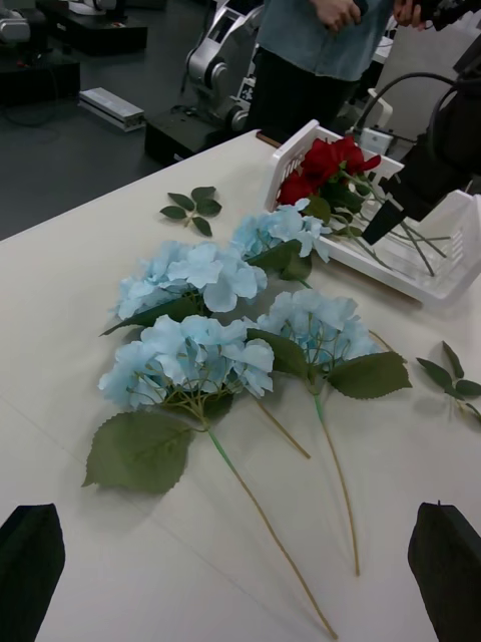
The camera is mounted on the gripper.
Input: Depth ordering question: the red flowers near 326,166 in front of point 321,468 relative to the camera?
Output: No.
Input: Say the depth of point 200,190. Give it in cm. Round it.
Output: Looks like 71cm.
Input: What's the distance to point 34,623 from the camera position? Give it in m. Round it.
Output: Depth: 0.09m.
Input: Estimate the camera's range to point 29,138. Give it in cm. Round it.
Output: Roughly 206cm from the viewpoint.
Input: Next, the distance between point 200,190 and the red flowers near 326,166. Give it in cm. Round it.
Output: That's roughly 22cm.
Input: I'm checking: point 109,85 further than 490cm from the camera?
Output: No.
